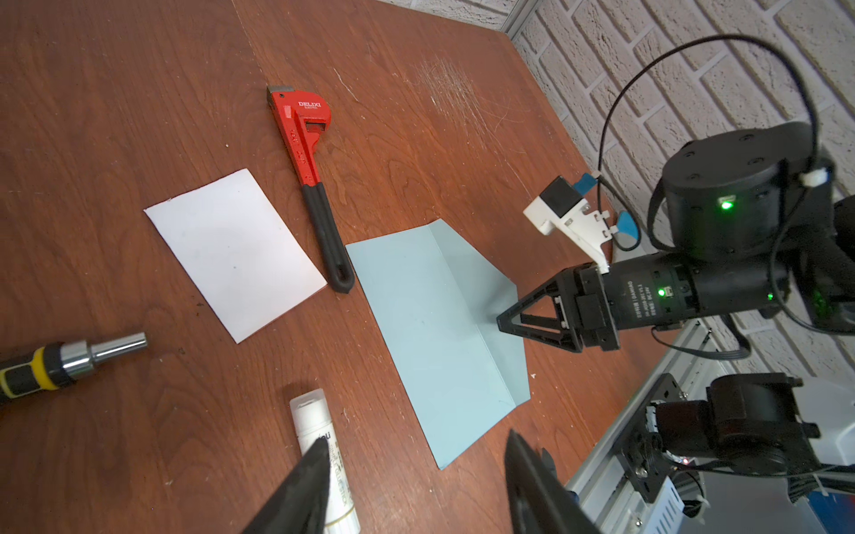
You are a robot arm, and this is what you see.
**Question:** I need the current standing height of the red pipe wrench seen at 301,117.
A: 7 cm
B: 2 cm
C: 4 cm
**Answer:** B

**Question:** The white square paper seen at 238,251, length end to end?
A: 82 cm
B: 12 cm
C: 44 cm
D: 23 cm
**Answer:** B

